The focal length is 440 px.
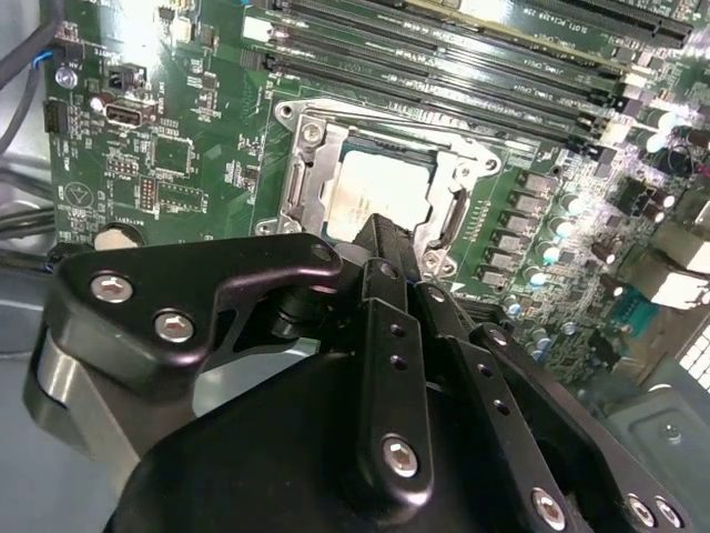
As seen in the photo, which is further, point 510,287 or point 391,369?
point 510,287

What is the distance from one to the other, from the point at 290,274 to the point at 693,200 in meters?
0.211

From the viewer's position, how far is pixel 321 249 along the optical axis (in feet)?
0.369

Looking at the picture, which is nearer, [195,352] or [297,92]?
[195,352]

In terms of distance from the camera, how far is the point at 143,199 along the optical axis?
203 mm

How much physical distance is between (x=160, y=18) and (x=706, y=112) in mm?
236

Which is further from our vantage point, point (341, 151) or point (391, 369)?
point (341, 151)

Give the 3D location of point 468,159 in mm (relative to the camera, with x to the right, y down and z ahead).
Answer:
(52, -47, 197)

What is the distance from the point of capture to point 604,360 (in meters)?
0.244

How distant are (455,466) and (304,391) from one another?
0.029 m

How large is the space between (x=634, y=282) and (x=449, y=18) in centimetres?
15.8

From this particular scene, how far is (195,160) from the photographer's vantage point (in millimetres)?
195

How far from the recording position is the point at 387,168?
7.58 inches

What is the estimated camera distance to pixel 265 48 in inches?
6.67

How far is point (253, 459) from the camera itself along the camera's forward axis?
0.199 ft

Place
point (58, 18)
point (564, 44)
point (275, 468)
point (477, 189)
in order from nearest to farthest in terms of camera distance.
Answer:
point (275, 468), point (58, 18), point (564, 44), point (477, 189)

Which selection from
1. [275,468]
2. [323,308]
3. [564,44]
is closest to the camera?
[275,468]

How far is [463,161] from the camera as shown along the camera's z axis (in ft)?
0.646

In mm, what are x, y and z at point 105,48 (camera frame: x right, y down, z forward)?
(-98, -86, 172)

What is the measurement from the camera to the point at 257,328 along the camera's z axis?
0.348 feet

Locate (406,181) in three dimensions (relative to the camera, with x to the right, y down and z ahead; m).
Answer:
(0.024, -0.037, 0.196)

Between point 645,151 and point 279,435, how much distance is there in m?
0.216

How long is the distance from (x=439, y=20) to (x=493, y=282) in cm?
12.5
